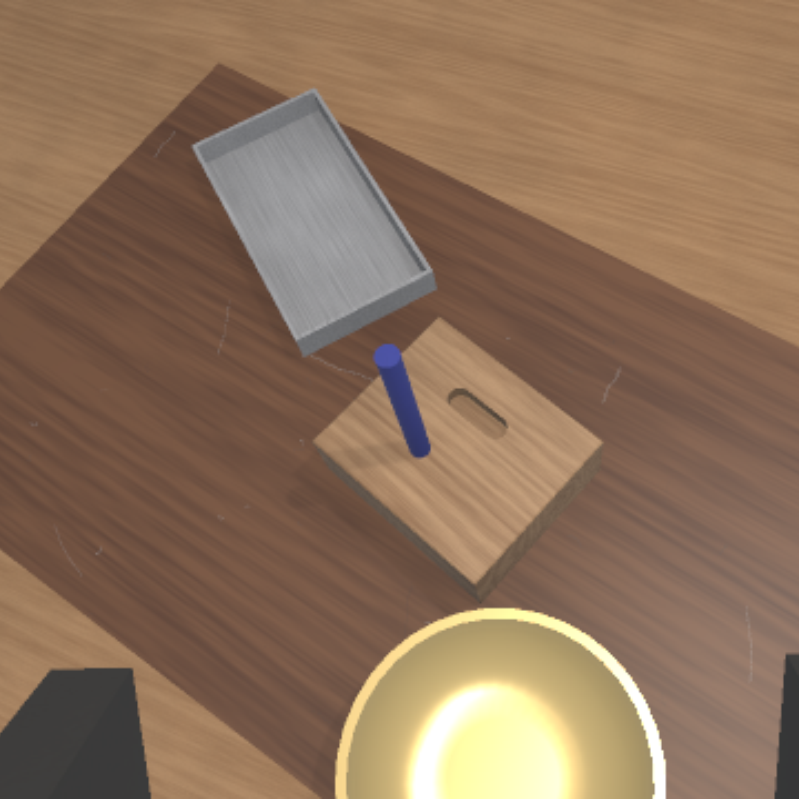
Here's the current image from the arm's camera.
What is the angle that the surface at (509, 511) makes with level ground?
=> 0 deg
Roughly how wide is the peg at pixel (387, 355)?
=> 7 millimeters
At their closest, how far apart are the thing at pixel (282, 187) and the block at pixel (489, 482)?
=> 25 millimeters
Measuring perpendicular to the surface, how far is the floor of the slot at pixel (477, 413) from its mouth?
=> 6 millimeters
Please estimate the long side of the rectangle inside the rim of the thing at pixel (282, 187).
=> 100 millimeters
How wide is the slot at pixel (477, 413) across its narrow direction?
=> 8 millimeters
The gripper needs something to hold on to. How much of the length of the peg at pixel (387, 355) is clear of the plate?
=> 62 millimeters
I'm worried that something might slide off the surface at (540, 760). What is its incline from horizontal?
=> 0 deg
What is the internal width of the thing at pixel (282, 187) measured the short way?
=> 52 millimeters
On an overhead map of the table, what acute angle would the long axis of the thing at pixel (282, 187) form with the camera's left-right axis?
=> 63 deg
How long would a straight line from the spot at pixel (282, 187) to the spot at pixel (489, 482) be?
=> 160 millimeters
